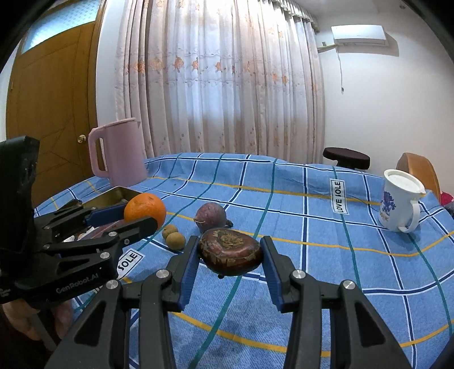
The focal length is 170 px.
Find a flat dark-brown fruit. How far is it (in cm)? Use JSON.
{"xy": [230, 251], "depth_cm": 10.0}
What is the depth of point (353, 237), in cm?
22.6
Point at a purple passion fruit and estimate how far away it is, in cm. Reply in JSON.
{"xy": [211, 217], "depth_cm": 25.1}
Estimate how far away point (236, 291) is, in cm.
17.4
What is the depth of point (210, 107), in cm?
123.3
